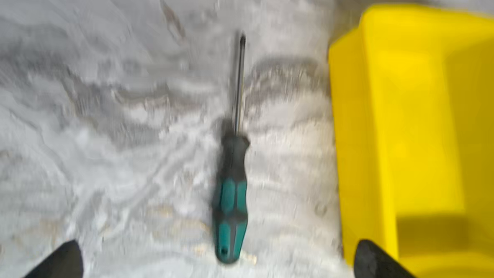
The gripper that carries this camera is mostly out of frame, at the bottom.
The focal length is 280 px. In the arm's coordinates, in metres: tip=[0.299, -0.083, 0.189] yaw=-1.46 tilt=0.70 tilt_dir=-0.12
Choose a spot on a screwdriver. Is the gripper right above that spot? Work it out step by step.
Screwdriver: at (231, 215)
Spot straight below the gripper: (184, 202)
Offset right in the image ≈ 0.039 m
Offset up in the image ≈ -0.008 m
Image right, in the arm's axes = (cos(yaw), sin(yaw)) = (cos(-1.46), sin(-1.46)) = (0.111, -0.994)
Image up, in the arm's axes = (-sin(yaw), cos(yaw)) = (0.994, 0.111)
Move = offset right * image right + offset up * image up = 0.039 * (0.111, -0.994) + (-0.008) * (0.994, 0.111) = (-0.004, -0.040) m
Goal = tip + move = (0.299, -0.083) + (-0.004, -0.040) = (0.295, -0.123) m
Distance to move = sqrt((-0.004)^2 + (-0.040)^2) = 0.040 m
Lined up (within 0.02 m)? 0.040 >= 0.02, so no
